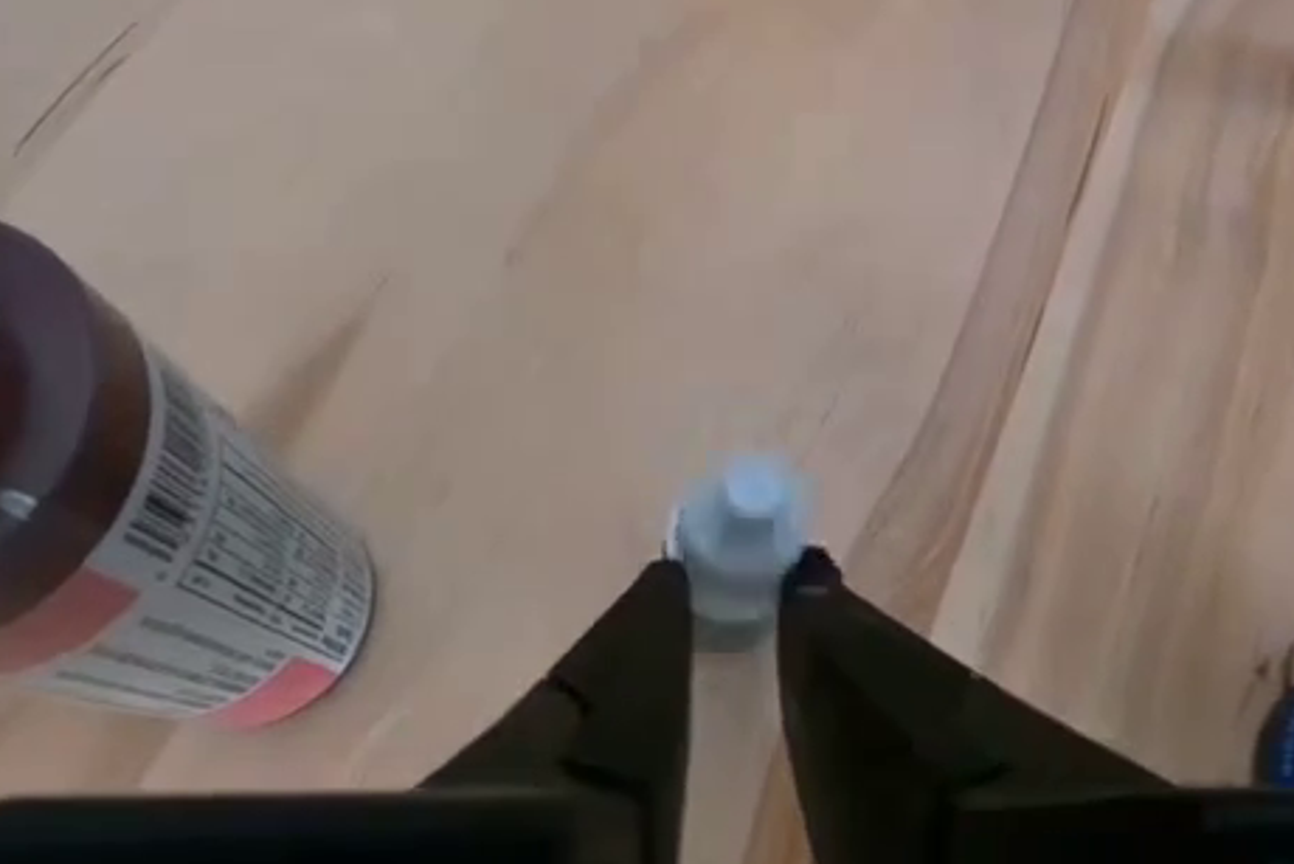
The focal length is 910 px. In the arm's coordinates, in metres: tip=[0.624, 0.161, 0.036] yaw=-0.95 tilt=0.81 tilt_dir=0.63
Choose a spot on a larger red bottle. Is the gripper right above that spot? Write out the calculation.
Larger red bottle: pixel (80, 536)
Spot straight below the gripper: (734, 618)
Gap right in the picture ≈ -0.052 m
Gap up in the picture ≈ -0.008 m (measured in the arm's xy plane; from this camera angle, the point appears above the landing spot)
Picture right, in the arm's axes = (cos(yaw), sin(yaw)) = (cos(-0.95), sin(-0.95)) = (0.582, -0.813)
Picture up, in the arm's axes = (-sin(yaw), cos(yaw)) = (0.813, 0.582)
Move = gap right * picture right + gap up * picture up = -0.052 * (0.582, -0.813) + (-0.008) * (0.813, 0.582) = (-0.037, 0.038) m
New position = tip + move = (0.624, 0.161) + (-0.037, 0.038) = (0.587, 0.199) m
Distance to move = sqrt((-0.037)^2 + 0.038^2) = 0.053 m
Lined up (within 0.02 m)? 0.053 >= 0.02, so no
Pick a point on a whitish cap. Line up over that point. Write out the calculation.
Whitish cap: pixel (738, 527)
Spot straight below the gripper: (734, 618)
Gap right in the picture ≈ 0.000 m
Gap up in the picture ≈ 0.009 m
Picture right, in the arm's axes = (cos(yaw), sin(yaw)) = (cos(-0.95), sin(-0.95)) = (0.582, -0.813)
Picture up, in the arm's axes = (-sin(yaw), cos(yaw)) = (0.813, 0.582)
Move = gap right * picture right + gap up * picture up = 0.000 * (0.582, -0.813) + 0.009 * (0.813, 0.582) = (0.007, 0.005) m
New position = tip + move = (0.624, 0.161) + (0.007, 0.005) = (0.631, 0.166) m
Distance to move = sqrt(0.007^2 + 0.005^2) = 0.009 m
Lined up already (within 0.02 m)? 0.009 < 0.02, so yes
